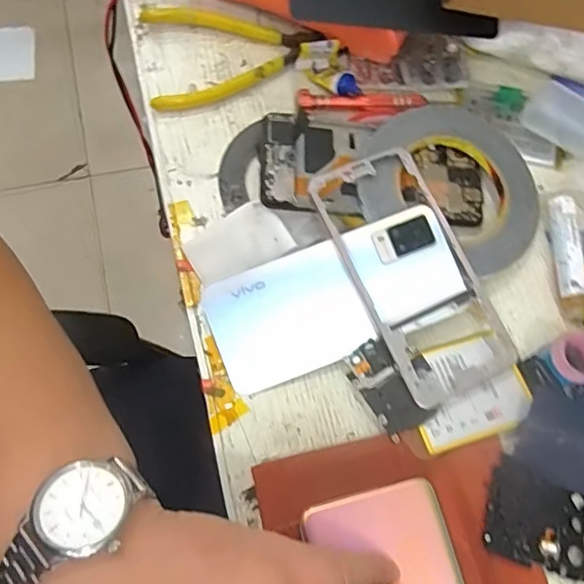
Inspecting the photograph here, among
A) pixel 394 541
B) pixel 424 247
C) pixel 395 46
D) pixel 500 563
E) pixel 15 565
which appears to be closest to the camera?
pixel 15 565

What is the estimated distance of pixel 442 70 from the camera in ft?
1.406

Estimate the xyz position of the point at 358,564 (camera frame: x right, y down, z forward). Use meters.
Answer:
(0.030, 0.122, 0.252)

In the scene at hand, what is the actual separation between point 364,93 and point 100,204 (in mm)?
941

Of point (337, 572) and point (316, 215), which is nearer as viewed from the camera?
point (337, 572)

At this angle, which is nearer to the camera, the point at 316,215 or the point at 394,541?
the point at 394,541

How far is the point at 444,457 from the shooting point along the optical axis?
1.070ft

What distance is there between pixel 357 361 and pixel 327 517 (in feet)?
0.308

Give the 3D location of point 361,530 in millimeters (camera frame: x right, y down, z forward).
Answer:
(35, 120, 281)

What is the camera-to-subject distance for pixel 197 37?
43.5 cm

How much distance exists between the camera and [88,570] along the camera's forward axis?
220 millimetres

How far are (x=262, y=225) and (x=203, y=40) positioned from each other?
0.176 meters

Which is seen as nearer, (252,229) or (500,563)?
(500,563)

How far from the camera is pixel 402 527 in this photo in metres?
0.283

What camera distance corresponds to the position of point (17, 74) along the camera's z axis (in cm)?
137.4

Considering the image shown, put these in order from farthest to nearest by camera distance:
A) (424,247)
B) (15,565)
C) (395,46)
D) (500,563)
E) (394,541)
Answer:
1. (395,46)
2. (424,247)
3. (500,563)
4. (394,541)
5. (15,565)

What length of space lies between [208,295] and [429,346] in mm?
143

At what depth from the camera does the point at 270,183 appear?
1.182 ft

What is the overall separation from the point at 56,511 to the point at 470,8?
36.6 centimetres

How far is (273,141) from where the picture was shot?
0.371 m

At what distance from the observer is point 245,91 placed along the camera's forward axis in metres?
0.418

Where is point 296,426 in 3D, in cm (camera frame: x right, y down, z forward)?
(0.3, 8.1, 33.5)
